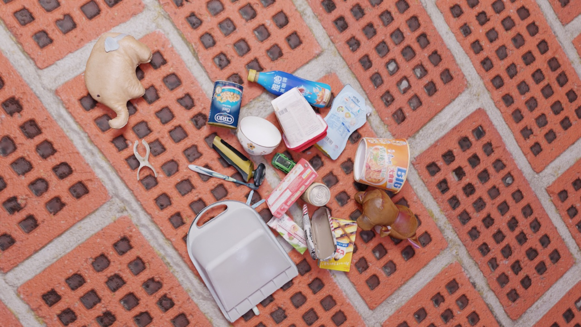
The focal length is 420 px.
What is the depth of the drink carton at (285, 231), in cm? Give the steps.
Edges: (271, 218), (306, 249)
Real span parallel to the image plane: about 12.5 cm
Span in the image = sqrt((306 - 271)^2 + (249 - 218)^2) = 47 px
Distance from the camera = focal length * real span / span in the image = 420 * 12.5 / 47 = 111.7 cm
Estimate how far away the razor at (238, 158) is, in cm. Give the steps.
Edges: (212, 145), (264, 177)
Real span parallel to the image plane: about 15.6 cm
Span in the image = sqrt((264 - 212)^2 + (177 - 145)^2) = 61 px
Distance from the camera = focal length * real span / span in the image = 420 * 15.6 / 61 = 107.4 cm
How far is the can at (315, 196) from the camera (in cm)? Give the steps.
Edges: (326, 185), (310, 204)
Real span parallel to the image plane: about 6.4 cm
Span in the image = sqrt((326 - 310)^2 + (204 - 185)^2) = 25 px
Distance from the camera = focal length * real span / span in the image = 420 * 6.4 / 25 = 107.5 cm
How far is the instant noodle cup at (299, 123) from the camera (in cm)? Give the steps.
Edges: (282, 94), (312, 145)
Real span parallel to the image plane: about 14.9 cm
Span in the image = sqrt((312 - 282)^2 + (145 - 94)^2) = 59 px
Distance from the camera = focal length * real span / span in the image = 420 * 14.9 / 59 = 106.1 cm
